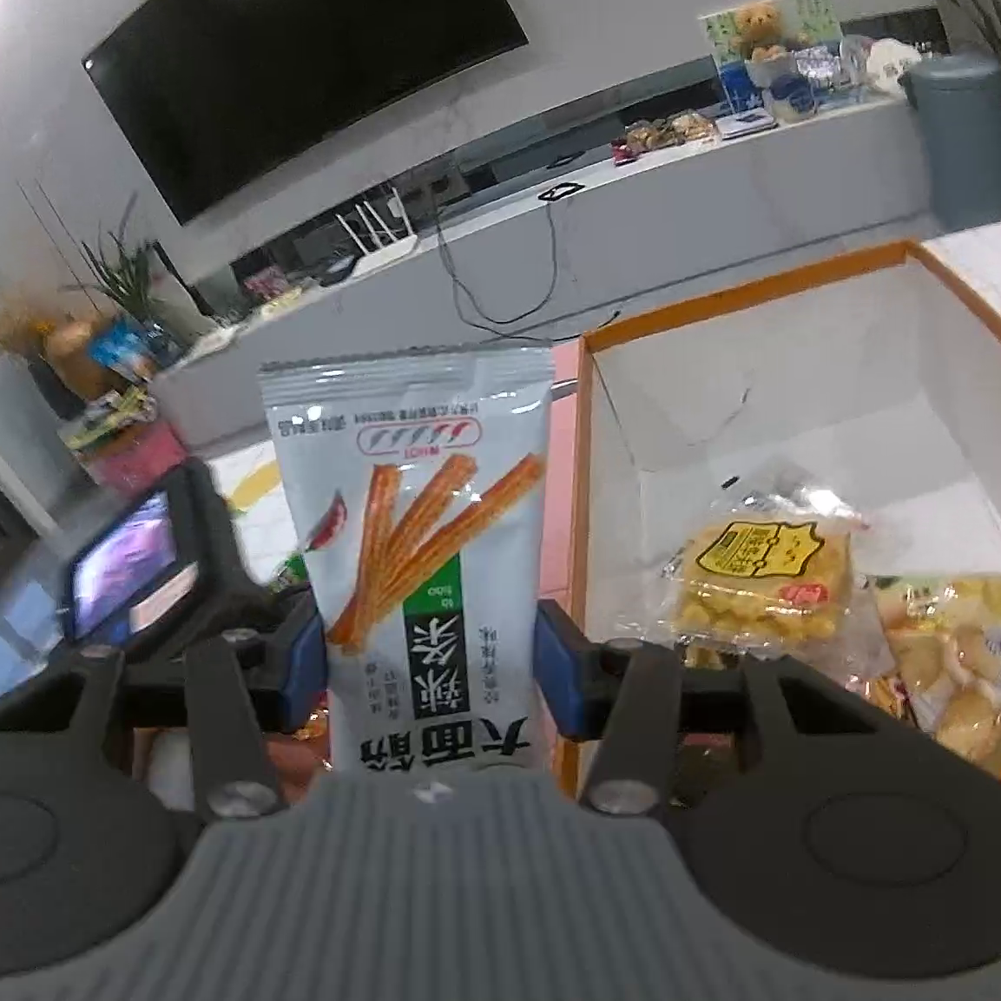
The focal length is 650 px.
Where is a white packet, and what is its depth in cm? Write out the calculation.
Position in the image: (432, 650)
Opposite edges: (305, 564), (539, 555)
Apparent size = sqrt((539 - 305)**2 + (564 - 555)**2) = 234 px
Actual size ~ 4.4 cm
Distance = focal length * actual size / apparent size = 650 * 4.4 / 234 = 12.2 cm
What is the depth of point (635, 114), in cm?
150.5
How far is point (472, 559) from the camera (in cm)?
12.1
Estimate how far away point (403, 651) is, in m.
0.122
